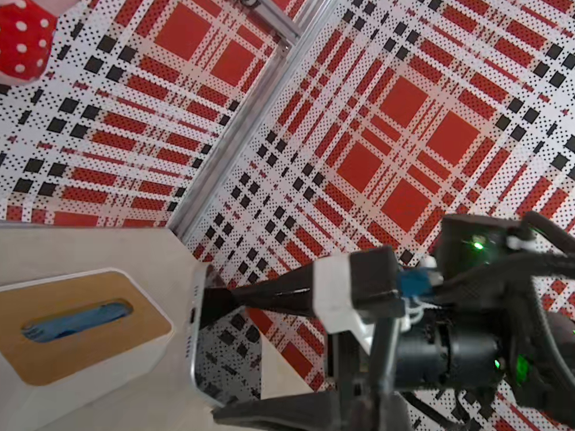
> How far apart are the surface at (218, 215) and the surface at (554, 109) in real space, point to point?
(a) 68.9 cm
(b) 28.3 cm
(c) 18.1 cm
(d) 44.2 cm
a
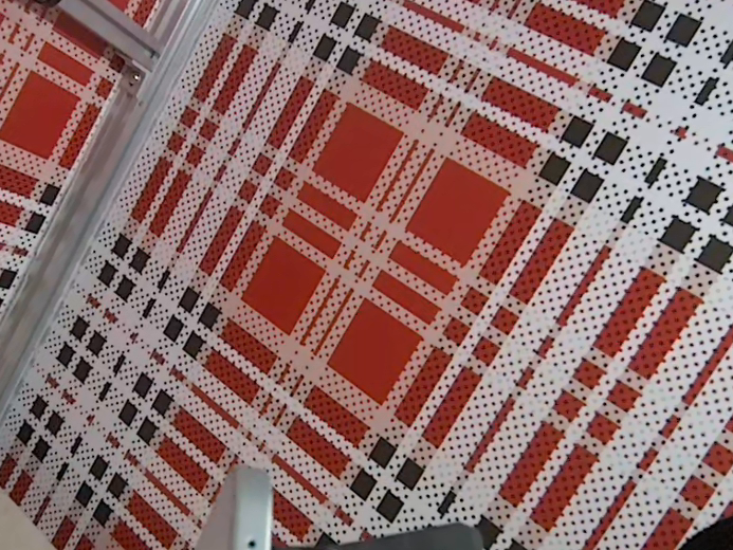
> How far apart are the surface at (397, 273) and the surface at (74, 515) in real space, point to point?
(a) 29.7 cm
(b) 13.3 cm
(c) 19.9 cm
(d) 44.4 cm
d
